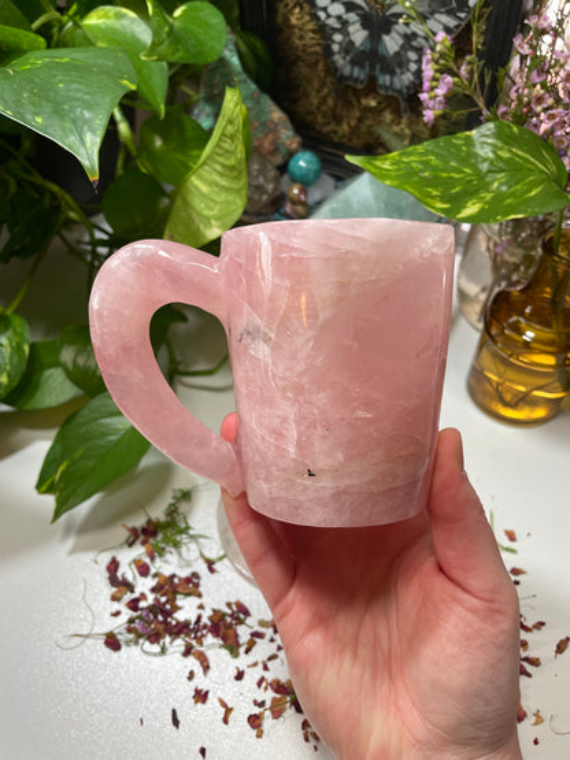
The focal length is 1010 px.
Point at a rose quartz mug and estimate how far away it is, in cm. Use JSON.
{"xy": [296, 359], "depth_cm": 32.1}
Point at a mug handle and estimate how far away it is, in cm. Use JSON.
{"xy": [136, 358], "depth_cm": 34.3}
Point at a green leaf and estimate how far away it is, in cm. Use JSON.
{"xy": [214, 181], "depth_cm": 46.8}
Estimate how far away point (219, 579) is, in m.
0.464
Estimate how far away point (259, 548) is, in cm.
39.5
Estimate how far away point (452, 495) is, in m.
0.347
